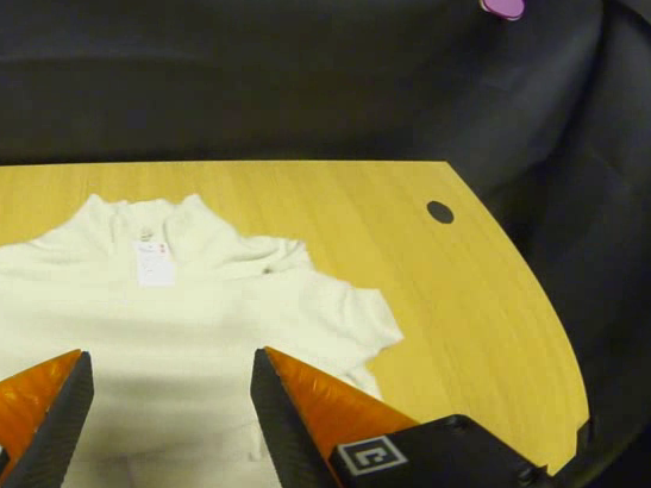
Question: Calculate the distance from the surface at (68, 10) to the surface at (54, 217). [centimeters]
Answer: Approximately 28 cm

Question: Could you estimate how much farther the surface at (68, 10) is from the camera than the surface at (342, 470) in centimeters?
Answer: Approximately 16 cm

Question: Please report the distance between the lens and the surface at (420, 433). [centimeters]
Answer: Approximately 10 cm

